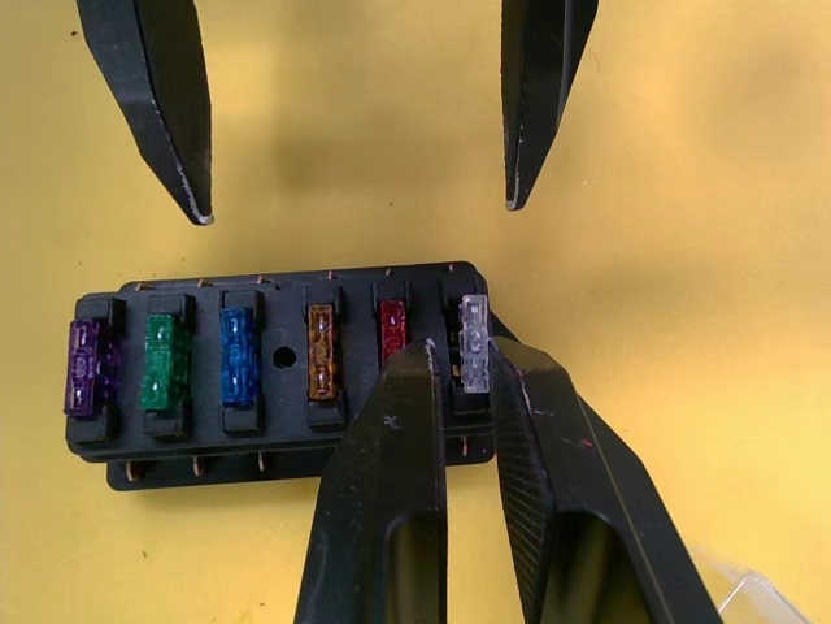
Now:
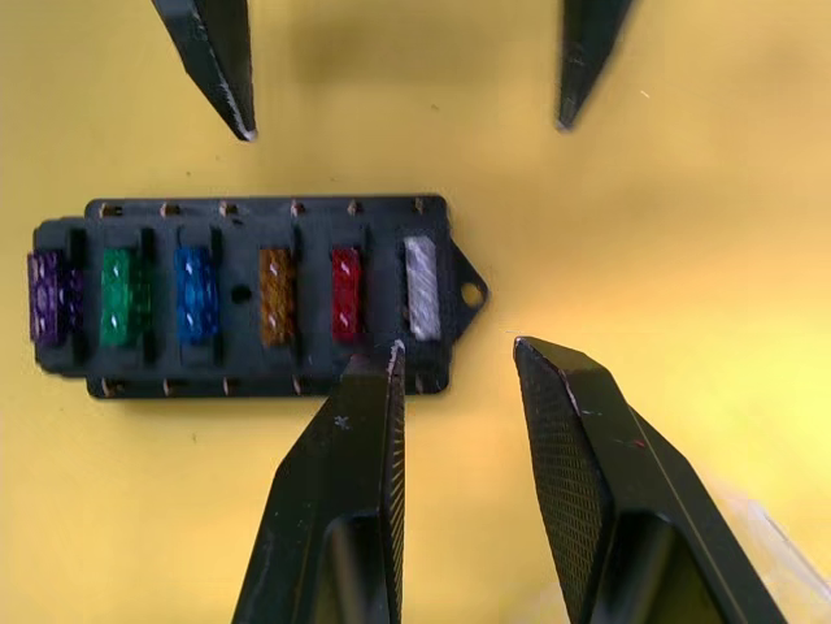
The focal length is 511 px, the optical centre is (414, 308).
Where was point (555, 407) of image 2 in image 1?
on the gripper
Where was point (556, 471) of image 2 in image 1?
on the gripper
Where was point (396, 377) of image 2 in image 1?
on the gripper
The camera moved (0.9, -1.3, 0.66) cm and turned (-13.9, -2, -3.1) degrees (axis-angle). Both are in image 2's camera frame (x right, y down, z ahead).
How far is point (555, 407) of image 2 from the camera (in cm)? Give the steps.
Match in image 1: it moves with the camera, so can't triangulate
Estimated depth: about 7.6 cm
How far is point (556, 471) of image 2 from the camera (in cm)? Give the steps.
Match in image 1: it moves with the camera, so can't triangulate
Estimated depth: about 7.6 cm
